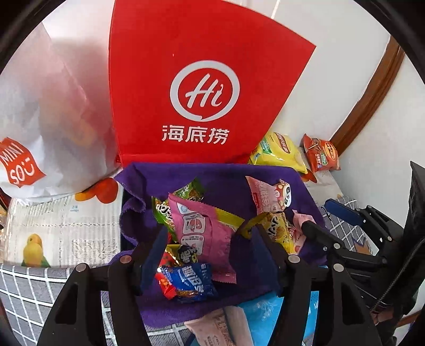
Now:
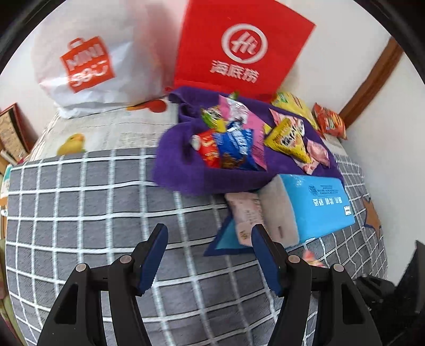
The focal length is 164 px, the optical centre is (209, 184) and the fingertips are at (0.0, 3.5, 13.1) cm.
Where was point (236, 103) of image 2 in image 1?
[189, 211]
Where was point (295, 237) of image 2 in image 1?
out of view
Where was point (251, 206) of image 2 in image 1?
[213, 330]
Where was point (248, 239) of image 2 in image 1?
out of view
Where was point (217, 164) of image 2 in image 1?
[173, 291]
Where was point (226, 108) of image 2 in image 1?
[178, 218]
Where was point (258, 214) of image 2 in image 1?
[221, 336]
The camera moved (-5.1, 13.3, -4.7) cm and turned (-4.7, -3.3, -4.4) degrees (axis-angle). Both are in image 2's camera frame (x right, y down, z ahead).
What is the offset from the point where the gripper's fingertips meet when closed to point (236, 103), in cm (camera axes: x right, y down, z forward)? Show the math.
In image 1: (189, 211)
Lens distortion: too large to triangulate
Depth by eye ≈ 21.6 cm
Right of the camera ≈ 3.9 cm
Down from the camera ≈ -11.9 cm
Offset = (right, down, depth) - fingertips = (3.9, -11.9, 21.6) - (0.0, 3.5, 13.1) = (3.9, -15.4, 8.5) cm
Is that point where the fingertips would close? no
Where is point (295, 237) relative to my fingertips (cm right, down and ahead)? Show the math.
In image 1: out of view, so can't triangulate
Depth by eye ≈ 15.2 cm
Right of the camera ≈ 9.2 cm
Down from the camera ≈ 5.6 cm
Offset = (right, down, depth) - fingertips = (9.2, 5.6, 15.2) - (0.0, 3.5, 13.1) = (9.2, 2.1, 2.1) cm
Is that point where the fingertips would close? no
